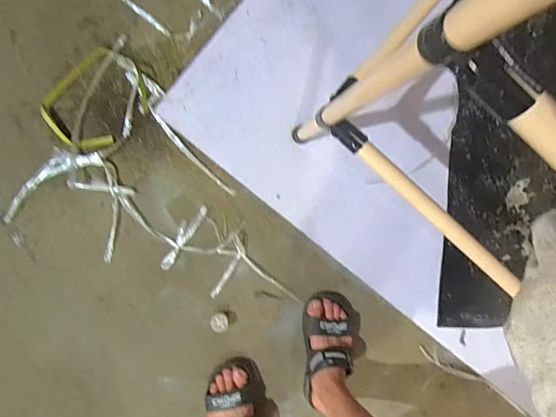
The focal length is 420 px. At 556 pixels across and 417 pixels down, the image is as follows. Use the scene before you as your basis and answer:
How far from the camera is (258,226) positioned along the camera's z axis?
89.9 centimetres

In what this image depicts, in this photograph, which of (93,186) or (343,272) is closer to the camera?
(93,186)

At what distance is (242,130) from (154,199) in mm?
232

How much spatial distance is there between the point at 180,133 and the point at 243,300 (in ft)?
1.243

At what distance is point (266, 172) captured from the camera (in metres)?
0.864

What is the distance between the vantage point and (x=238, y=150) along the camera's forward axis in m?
0.850

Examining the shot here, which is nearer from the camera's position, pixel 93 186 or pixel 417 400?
pixel 93 186

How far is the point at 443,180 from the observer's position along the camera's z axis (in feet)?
2.995

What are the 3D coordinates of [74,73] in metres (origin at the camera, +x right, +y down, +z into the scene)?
(-0.401, -0.266, 0.825)

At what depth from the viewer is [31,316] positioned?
86.3 cm

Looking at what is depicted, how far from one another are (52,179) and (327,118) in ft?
1.883

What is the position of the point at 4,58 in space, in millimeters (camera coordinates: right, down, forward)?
(-536, -295, 822)

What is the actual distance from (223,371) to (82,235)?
0.411m

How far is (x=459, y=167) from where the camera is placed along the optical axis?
0.915 m

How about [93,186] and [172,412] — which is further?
[172,412]

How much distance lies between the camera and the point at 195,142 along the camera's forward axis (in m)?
0.848

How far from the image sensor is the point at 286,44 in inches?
33.56

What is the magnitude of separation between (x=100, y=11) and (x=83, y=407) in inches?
32.32

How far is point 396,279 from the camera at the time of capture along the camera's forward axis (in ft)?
2.959

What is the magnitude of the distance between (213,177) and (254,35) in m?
0.296

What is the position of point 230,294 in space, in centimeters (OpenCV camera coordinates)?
(-10.3, 18.6, 91.0)
